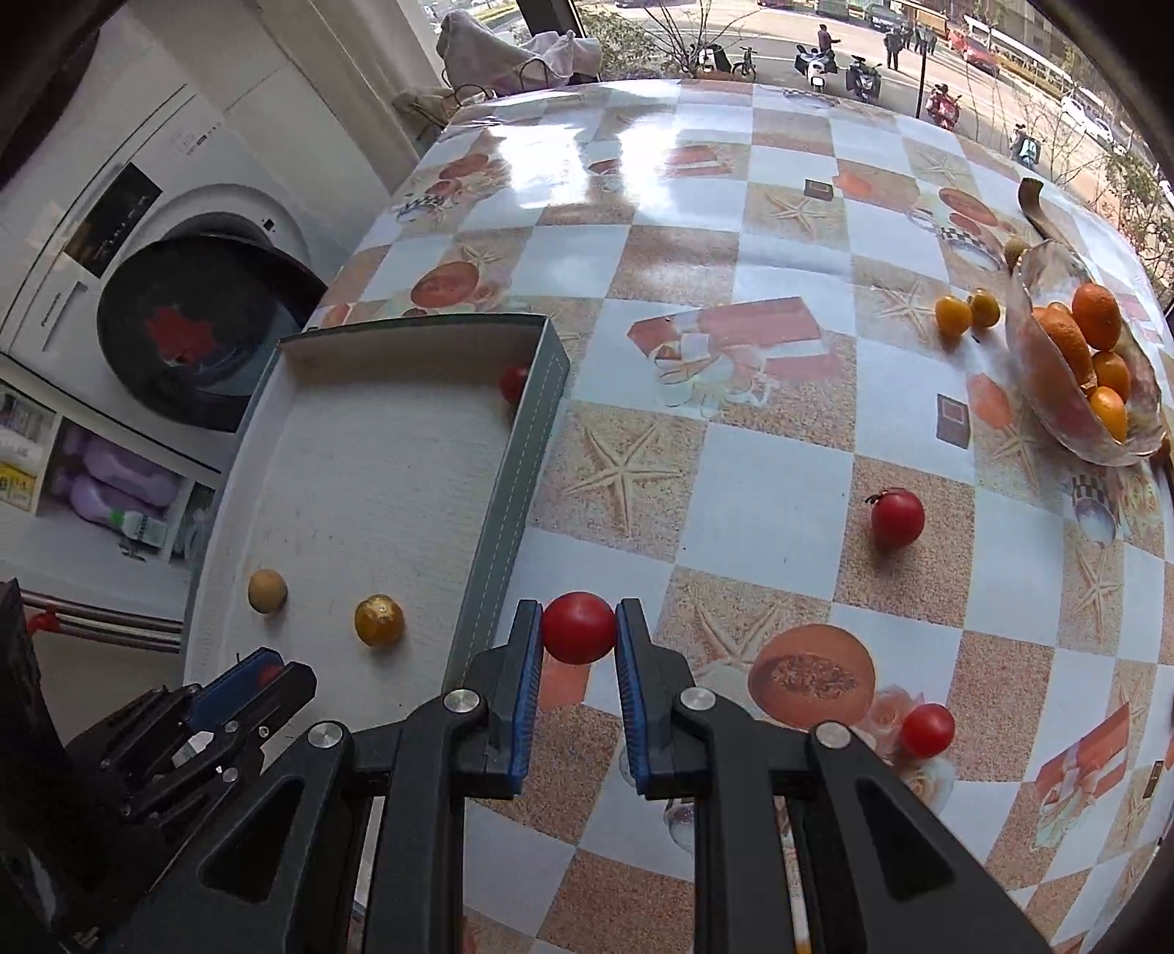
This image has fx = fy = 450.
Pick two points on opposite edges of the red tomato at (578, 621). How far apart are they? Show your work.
True span: about 1.9 cm
Endpoints: (578, 591), (578, 664)
Span in the image = 664 - 591 = 73 px
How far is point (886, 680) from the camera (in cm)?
13.5
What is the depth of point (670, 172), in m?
0.246
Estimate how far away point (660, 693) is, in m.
0.080
